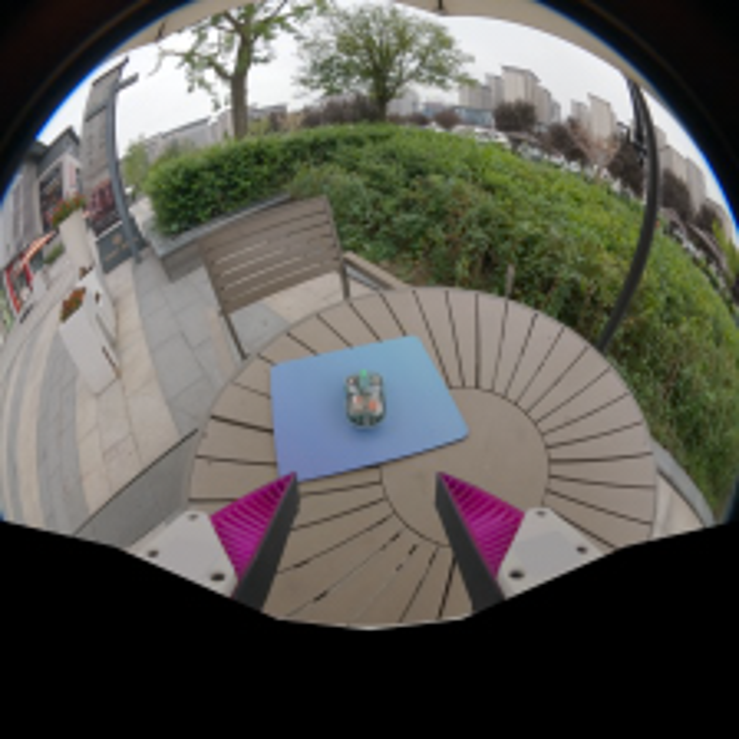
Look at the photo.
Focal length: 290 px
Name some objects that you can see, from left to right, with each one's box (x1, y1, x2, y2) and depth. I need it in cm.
- brown wooden chair: [198, 198, 350, 360], 85.4 cm
- blue placemat: [271, 337, 468, 482], 38.8 cm

